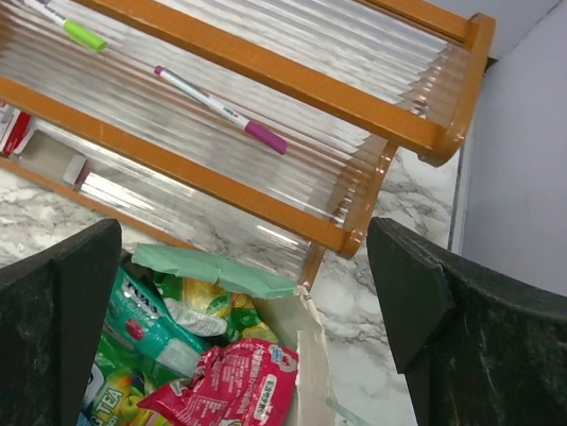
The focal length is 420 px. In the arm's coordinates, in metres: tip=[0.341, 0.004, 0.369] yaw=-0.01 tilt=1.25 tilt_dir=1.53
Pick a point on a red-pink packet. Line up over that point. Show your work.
Red-pink packet: pixel (241, 386)
Where the gripper would land: (230, 272)
Error right in the image ≈ 0.012 m
Error up in the image ≈ -0.072 m
Image right, in the arm's axes = (cos(yaw), sin(yaw)) = (cos(-0.01), sin(-0.01)) = (1.000, -0.010)
Image up, in the arm's axes = (-sin(yaw), cos(yaw)) = (0.010, 1.000)
Move = error right × image right + error up × image up = 0.012 × (1.000, -0.010) + (-0.072) × (0.010, 1.000) = (0.011, -0.072) m
Goal = tip + move = (0.341, 0.004) + (0.011, -0.072) = (0.352, -0.068) m
Length of the move = √(0.011² + (-0.072)²) = 0.073 m
Lined up to begin with (within 0.02 m)? 0.073 ≥ 0.02, so no
